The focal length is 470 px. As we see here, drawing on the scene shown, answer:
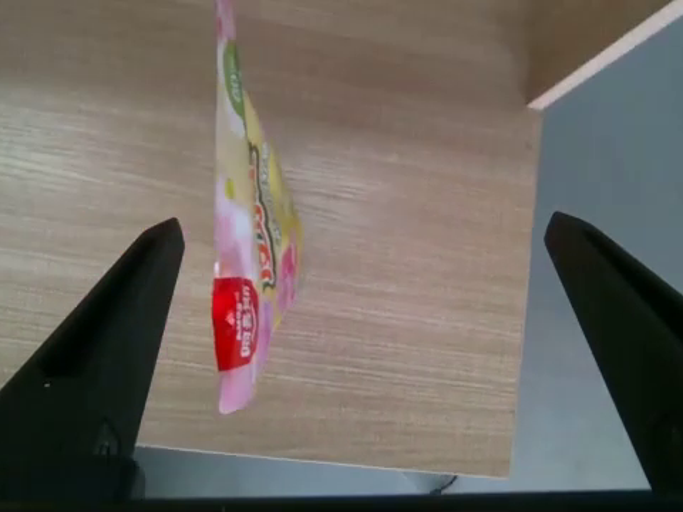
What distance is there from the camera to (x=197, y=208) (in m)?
0.34

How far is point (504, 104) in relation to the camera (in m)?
0.39

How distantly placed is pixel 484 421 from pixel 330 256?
7.06 inches

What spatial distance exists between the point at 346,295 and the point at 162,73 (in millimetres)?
218

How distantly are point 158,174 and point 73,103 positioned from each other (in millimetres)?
80

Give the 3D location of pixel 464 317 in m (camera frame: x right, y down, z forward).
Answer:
(0.097, 0.049, 0.373)

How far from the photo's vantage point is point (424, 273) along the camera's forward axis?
0.37 m

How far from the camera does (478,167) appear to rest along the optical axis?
1.263 feet

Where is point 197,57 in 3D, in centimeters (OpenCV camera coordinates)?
(-11.1, -15.2, 34.9)

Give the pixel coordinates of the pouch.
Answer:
(251, 214)

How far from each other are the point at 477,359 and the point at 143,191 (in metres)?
0.29

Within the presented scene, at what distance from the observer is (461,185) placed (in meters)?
0.38

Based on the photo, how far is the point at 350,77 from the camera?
370 mm

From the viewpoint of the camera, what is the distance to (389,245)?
36.7 centimetres

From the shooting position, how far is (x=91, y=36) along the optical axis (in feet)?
1.10
